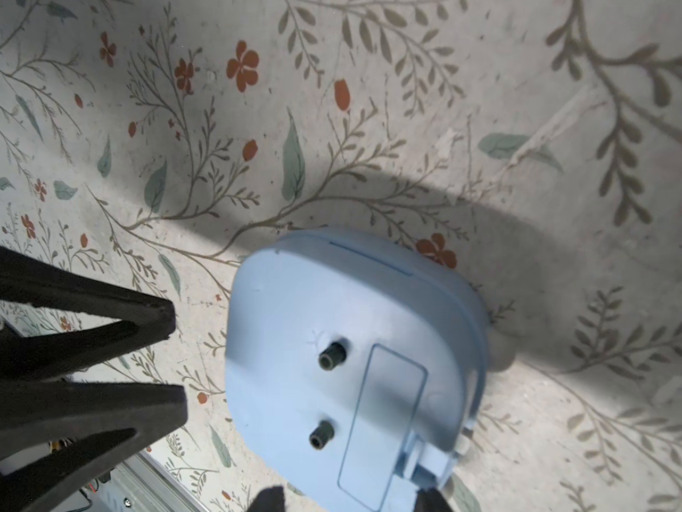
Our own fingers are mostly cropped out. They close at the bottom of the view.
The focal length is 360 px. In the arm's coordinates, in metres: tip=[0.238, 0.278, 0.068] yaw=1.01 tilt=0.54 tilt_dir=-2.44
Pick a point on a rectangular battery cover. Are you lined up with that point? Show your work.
Rectangular battery cover: pixel (394, 377)
Where the gripper would land: (386, 460)
Error right in the image ~ 0.002 m
Error up in the image ~ 0.027 m
Image right, in the arm's axes = (cos(yaw), sin(yaw)) = (cos(1.01), sin(1.01)) = (0.532, 0.847)
Image up, in the arm's axes = (-sin(yaw), cos(yaw)) = (-0.847, 0.532)
Move = error right * image right + error up * image up = 0.002 * (0.532, 0.847) + 0.027 * (-0.847, 0.532) = (-0.022, 0.016) m
Target = tip + move = (0.238, 0.278) + (-0.022, 0.016) = (0.216, 0.294) m
Length of the move = sqrt((-0.022)**2 + 0.016**2) = 0.027 m
Lined up (within 0.02 m)? 0.027 >= 0.02, so no
